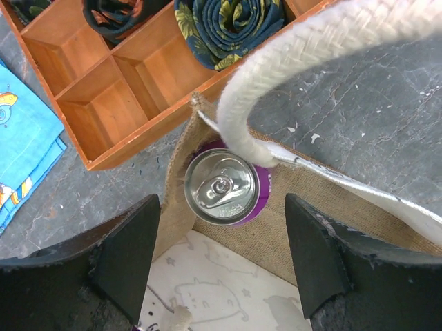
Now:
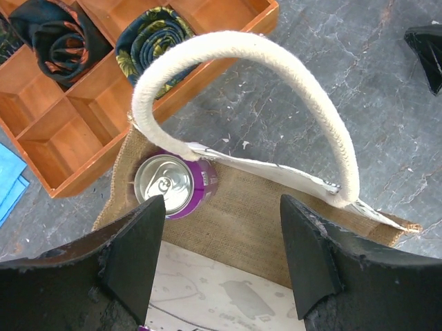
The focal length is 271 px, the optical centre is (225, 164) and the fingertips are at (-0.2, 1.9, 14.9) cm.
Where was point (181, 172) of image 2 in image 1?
[245, 173]
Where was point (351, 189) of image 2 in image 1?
out of view
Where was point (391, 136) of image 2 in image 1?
out of view
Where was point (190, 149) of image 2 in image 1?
[273, 156]
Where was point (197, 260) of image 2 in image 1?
[238, 263]
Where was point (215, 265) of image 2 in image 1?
[259, 273]
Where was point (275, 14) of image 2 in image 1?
out of view
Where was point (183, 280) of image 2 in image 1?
[224, 291]
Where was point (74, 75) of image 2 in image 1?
[124, 30]
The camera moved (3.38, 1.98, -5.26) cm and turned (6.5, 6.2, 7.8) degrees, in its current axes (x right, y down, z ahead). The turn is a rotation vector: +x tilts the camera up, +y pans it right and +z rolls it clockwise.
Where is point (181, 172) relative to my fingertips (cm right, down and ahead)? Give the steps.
In image 1: (245, 173)
Lens distortion: small
Without the rotation = (245, 173) rotated by (-6.5, -6.2, -7.8) degrees = (219, 203)
Parallax in x = 219 − 181 = 38 px
Pixels from centre = 219 − 225 = -6 px
Depth = (focal length × move right − pixels from centre × move ahead) / parallax = (271 × 3.38 − (-6) × (-5.26)) / 38 = (915.98 − 31.56) / 38 = 884.42 / 38 = 23.3 cm
Right of the camera = (x − centre x) × depth / focal length = (181 − 225) × 23.3 / 271 = -3.8 cm
Down from the camera = (y − centre y) × depth / focal length = (172 − 164) × 23.3 / 271 = 0.7 cm
From the fingertips = (right, down, depth) − fingertips = (-3.8, 0.7, 23.3) − (-0.2, 1.9, 14.9) = (-3.6, -1.2, 8.4) cm
Would the fingertips close on that exact spot? no
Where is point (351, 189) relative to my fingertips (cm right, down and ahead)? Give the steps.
In image 1: out of view, so can't triangulate
Estimated depth ≈ 15.4 cm
Right of the camera = (x − centre x) × depth / focal length = (351 − 225) × 15.4 / 271 = 7.2 cm
Down from the camera = (y − centre y) × depth / focal length = (189 − 164) × 15.4 / 271 = 1.4 cm
From the fingertips = (right, down, depth) − fingertips = (7.2, 1.4, 15.4) − (-0.2, 1.9, 14.9) = (7.4, -0.5, 0.5) cm
Would the fingertips close on that exact spot? no
